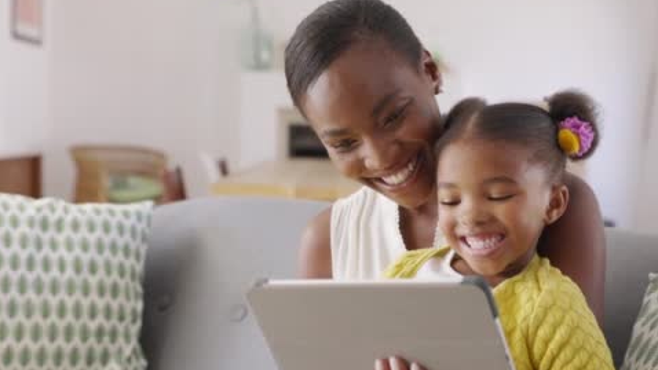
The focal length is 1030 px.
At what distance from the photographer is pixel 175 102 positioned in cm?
797

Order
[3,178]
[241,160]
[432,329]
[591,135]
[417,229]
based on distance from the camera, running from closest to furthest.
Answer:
[432,329] < [591,135] < [417,229] < [3,178] < [241,160]

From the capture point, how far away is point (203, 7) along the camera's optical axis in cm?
807

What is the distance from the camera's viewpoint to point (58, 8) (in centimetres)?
747

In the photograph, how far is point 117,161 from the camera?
716cm

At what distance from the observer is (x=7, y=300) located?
7.19 feet

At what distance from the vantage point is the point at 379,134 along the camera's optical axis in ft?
4.64

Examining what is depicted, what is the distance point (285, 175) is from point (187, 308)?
2266mm

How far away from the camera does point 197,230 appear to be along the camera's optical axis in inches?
92.5

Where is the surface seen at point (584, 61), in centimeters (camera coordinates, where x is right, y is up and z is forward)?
(199, 96, 798)

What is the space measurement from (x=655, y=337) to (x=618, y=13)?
693 centimetres

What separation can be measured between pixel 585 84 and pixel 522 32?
2.11 ft

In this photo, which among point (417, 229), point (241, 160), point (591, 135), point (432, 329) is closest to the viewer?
point (432, 329)

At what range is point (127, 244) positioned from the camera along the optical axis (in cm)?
231

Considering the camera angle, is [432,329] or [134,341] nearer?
[432,329]

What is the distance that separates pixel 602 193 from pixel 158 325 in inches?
245

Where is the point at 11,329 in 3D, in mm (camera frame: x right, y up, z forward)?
(-671, -306, 2189)

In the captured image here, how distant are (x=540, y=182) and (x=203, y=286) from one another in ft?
3.75

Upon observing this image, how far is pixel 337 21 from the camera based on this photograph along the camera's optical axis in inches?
57.8

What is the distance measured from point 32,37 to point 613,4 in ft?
14.2

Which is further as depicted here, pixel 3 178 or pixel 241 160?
pixel 241 160

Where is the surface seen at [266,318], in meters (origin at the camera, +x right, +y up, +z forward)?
(-0.07, -0.16, 1.22)

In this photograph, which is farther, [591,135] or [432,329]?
[591,135]
